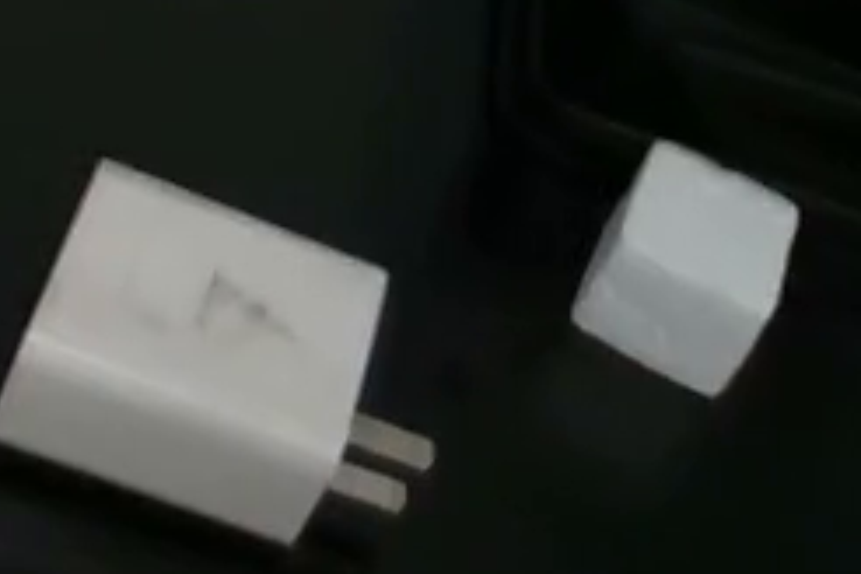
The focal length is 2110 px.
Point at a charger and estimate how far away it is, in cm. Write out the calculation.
Location: (194, 355)
Opposite edges: (42, 298), (433, 452)
Span in pixels = sqrt((433 - 42)**2 + (452 - 298)**2) = 420 px
Physical span ~ 7.1 cm
Depth = focal length * physical span / span in pixels = 2110 * 7.1 / 420 = 35.7 cm
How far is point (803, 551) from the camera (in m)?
0.413
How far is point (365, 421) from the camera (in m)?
0.360
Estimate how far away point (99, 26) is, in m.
0.436
